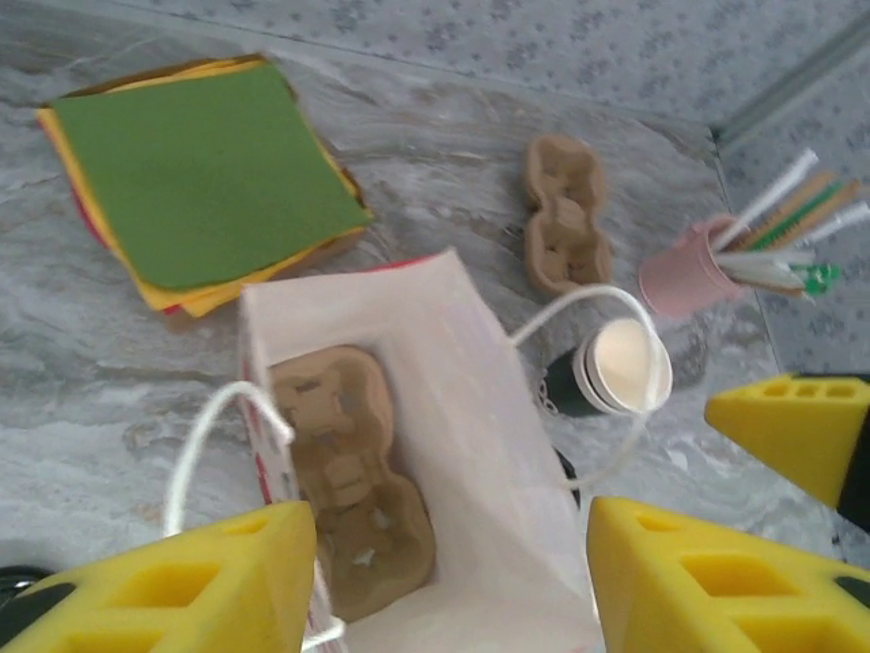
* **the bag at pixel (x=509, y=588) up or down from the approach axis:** down
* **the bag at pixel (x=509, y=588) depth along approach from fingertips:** 16.8 cm
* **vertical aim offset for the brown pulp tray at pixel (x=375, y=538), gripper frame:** 29.8 cm down
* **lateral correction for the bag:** right
